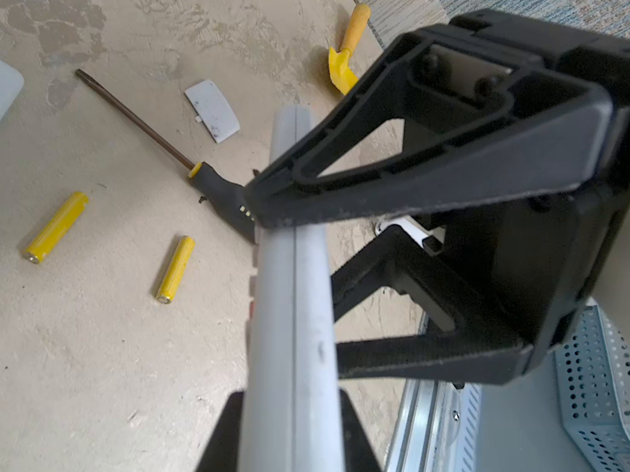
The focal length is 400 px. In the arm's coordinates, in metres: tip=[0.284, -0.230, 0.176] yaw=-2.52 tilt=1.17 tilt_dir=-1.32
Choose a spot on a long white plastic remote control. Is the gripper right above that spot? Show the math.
Long white plastic remote control: at (295, 308)
Where the gripper would land: (63, 439)
Offset right in the picture: about -0.020 m (measured parallel to the ground, though from here the point appears right of the landing spot)
Offset up in the picture: about 0.013 m
Picture right, in the arm's axes = (cos(yaw), sin(yaw)) = (cos(-2.52), sin(-2.52)) = (-0.813, -0.582)
Picture up, in the arm's axes = (-sin(yaw), cos(yaw)) = (0.582, -0.813)
Move = offset right * picture right + offset up * picture up = -0.020 * (-0.813, -0.582) + 0.013 * (0.582, -0.813) = (0.024, 0.001) m
Goal = tip + move = (0.284, -0.230) + (0.024, 0.001) = (0.308, -0.229) m
Distance to move = sqrt(0.024^2 + 0.001^2) = 0.024 m
Lined up (within 0.02 m)? 0.024 >= 0.02, so no
